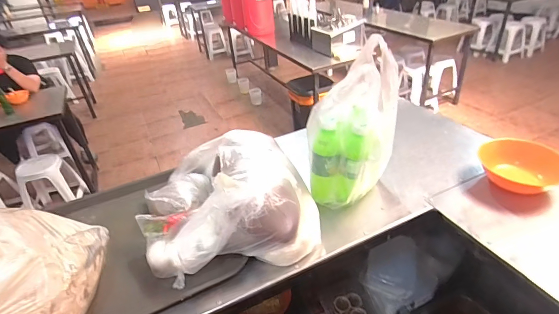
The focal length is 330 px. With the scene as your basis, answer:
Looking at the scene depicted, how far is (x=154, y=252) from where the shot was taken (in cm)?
54.6

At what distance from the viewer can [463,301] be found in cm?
95.3

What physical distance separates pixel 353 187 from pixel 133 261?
0.421m

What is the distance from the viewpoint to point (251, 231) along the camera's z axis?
19.94 inches

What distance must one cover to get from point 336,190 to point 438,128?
0.421 metres

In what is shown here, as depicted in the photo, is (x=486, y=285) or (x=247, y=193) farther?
(x=486, y=285)

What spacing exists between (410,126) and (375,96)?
350 millimetres

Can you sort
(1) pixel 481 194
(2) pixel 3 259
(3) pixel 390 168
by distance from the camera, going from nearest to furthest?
(2) pixel 3 259 → (1) pixel 481 194 → (3) pixel 390 168

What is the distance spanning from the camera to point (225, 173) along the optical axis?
544mm

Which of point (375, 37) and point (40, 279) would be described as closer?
point (40, 279)

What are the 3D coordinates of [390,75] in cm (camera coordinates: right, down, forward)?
(20.9, -15.5, 62.7)

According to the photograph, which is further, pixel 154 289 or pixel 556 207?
pixel 556 207

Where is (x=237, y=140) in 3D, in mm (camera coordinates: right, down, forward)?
(-82, -32, 645)

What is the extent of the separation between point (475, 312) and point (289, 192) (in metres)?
0.754

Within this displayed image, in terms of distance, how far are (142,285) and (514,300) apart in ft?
2.829

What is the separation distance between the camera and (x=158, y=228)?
0.560 m

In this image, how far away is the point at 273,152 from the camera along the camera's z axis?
630mm

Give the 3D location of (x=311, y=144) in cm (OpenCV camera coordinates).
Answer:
(6.2, -2.4, 64.4)

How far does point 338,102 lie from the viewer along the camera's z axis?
0.606 meters

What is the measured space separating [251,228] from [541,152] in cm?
60.1

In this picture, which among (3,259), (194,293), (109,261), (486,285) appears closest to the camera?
(3,259)

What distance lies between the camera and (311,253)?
564mm

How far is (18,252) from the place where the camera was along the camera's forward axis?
0.409m
